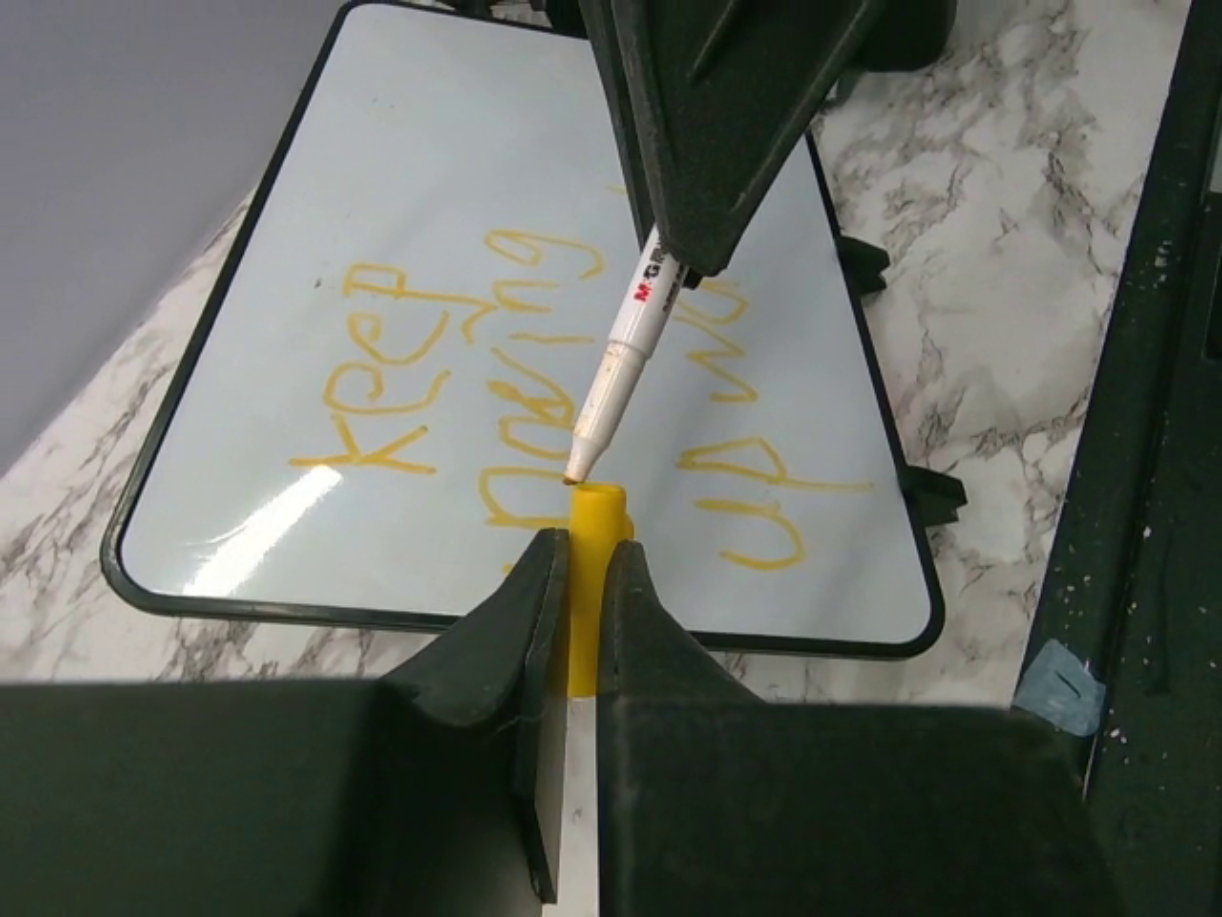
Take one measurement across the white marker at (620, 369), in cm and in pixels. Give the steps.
Actual size ≈ 5.0 cm
Edges: (575, 482), (667, 255)
Size in pixels = √((667 − 575)² + (482 − 255)²) = 245 px
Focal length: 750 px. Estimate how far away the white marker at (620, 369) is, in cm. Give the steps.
Depth = focal length × actual size / size in pixels = 750 × 5.0 / 245 = 15.3 cm
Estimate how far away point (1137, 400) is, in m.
0.35
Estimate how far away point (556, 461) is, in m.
0.29
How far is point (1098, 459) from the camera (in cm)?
34.0
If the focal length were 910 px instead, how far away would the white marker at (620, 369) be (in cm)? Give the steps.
Depth = focal length × actual size / size in pixels = 910 × 5.0 / 245 = 18.6 cm
